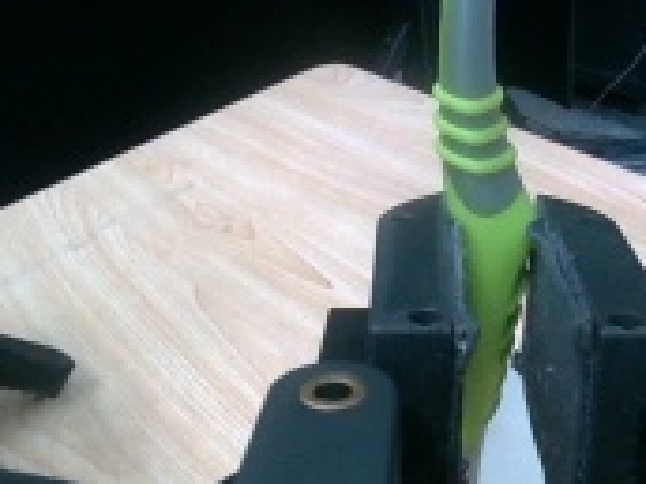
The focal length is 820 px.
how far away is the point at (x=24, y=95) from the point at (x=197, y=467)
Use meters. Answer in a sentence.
A straight line from the point at (x=197, y=467) to the point at (x=24, y=95) would be 0.836 m long.
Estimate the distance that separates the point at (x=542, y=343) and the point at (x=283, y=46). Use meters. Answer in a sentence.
The Euclidean distance from the point at (x=542, y=343) to the point at (x=283, y=46) measures 1.331 m.
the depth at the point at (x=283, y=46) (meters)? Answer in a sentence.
The point at (x=283, y=46) is at a depth of 1.375 m.
